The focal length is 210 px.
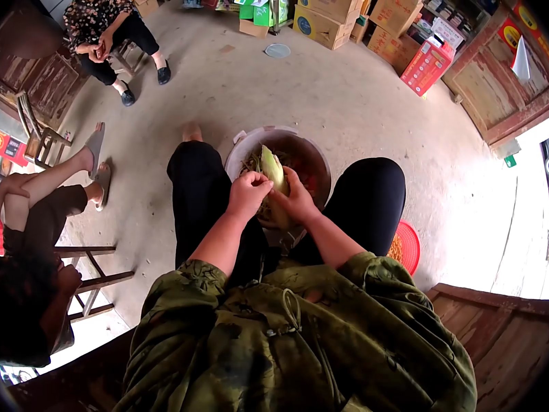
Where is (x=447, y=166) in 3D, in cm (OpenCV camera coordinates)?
(117.4, -25.8, 105.6)

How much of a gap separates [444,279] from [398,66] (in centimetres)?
146.9

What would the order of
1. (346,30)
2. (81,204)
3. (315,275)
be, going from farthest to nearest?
(346,30)
(81,204)
(315,275)

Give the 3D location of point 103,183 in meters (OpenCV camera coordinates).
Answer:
(-0.931, -0.118, 0.867)

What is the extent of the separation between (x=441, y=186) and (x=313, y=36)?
1.29 metres

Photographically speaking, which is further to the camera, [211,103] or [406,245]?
[211,103]

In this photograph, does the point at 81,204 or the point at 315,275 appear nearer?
the point at 315,275

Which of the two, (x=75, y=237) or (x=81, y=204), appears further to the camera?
(x=75, y=237)

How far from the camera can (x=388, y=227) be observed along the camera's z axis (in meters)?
0.48

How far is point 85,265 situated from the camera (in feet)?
2.76

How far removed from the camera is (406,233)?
871 millimetres

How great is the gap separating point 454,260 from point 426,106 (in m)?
1.09

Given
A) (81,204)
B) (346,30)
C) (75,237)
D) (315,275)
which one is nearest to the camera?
(315,275)

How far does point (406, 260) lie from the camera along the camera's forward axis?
875 millimetres

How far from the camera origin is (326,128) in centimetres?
97.7

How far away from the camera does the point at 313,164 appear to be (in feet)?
2.32

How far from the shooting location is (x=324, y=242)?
42.1 cm

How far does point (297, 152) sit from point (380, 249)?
0.43 m

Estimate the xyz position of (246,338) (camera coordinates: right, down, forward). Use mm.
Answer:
(-31, 154, 210)

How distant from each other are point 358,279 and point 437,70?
1.41 metres

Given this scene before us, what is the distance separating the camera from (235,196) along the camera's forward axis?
447mm

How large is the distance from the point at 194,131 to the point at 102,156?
2.184ft

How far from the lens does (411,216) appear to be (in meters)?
0.96
